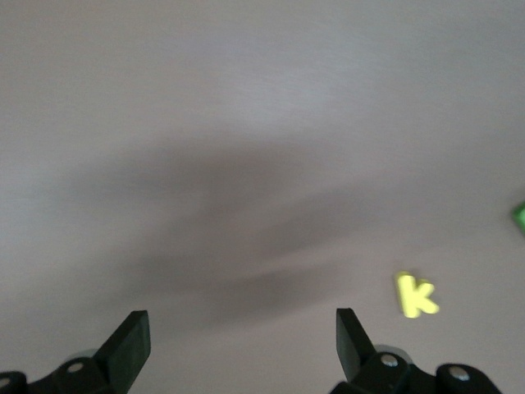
> Find the left/right offset of the yellow letter near x=414, y=295 relative to the tips of the gripper. I need it in centimeters. Format: JSON Count left as positive.
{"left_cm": -11.6}
> Would moving the gripper 2 cm in its pointing direction leave it still before the yellow letter near x=414, y=295? Format: JSON
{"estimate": true}
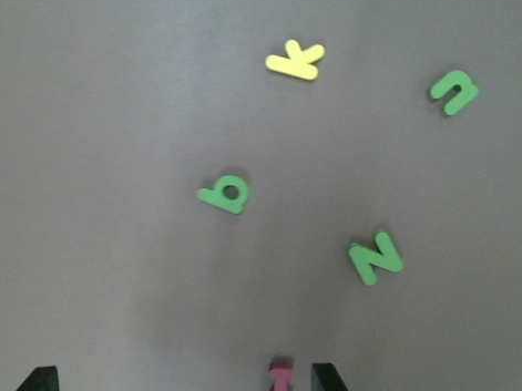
> Find the left/right offset of the small green letter near x=215, y=196 relative to the tips of the gripper. I need it in centimeters. Format: JSON Positive means left.
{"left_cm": -1.3}
> Would moving the gripper 8 cm in its pointing direction leave it still before the small green letter near x=215, y=196? Format: JSON
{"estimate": true}
